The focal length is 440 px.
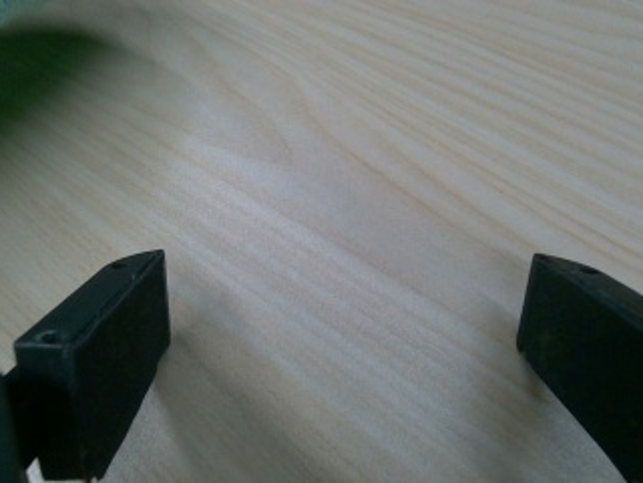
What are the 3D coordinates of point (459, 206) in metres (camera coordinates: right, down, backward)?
(0.037, -0.010, -0.121)

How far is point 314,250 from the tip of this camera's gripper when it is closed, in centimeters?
0.8

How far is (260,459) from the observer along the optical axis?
0.09 meters

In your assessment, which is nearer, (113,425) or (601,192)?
(113,425)

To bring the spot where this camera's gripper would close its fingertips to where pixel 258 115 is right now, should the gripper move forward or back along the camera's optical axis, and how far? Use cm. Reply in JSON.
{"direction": "forward", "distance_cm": 2.2}

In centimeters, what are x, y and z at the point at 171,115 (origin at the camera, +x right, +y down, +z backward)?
(-4.7, -3.9, -13.4)

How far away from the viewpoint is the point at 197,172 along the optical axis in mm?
124

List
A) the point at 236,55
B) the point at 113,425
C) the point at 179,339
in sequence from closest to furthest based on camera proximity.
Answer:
the point at 113,425, the point at 179,339, the point at 236,55

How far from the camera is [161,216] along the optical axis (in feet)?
0.38

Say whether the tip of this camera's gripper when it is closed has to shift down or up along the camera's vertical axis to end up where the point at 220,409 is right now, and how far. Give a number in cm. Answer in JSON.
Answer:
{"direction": "down", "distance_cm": 2.8}

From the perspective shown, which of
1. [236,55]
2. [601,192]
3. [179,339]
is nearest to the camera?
[179,339]

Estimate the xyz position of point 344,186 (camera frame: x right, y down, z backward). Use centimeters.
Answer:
(0.6, -1.6, -12.3)

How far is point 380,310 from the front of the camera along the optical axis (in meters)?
0.11

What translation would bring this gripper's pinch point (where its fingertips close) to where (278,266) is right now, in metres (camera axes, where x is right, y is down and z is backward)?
(-0.014, -0.002, 0.002)

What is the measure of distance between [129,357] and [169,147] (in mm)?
75

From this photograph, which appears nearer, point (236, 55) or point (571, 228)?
point (571, 228)

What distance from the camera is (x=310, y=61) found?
5.79 inches

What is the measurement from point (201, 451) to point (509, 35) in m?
0.16

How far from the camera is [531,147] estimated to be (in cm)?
13.2

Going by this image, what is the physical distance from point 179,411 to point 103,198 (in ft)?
0.21

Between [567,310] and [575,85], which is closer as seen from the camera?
[567,310]

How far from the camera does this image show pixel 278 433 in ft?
0.30

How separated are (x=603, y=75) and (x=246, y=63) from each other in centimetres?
11.8

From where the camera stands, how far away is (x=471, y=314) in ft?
0.35

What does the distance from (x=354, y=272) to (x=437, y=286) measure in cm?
2.1

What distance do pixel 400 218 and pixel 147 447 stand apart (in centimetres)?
8.2

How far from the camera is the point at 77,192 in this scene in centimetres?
12.0
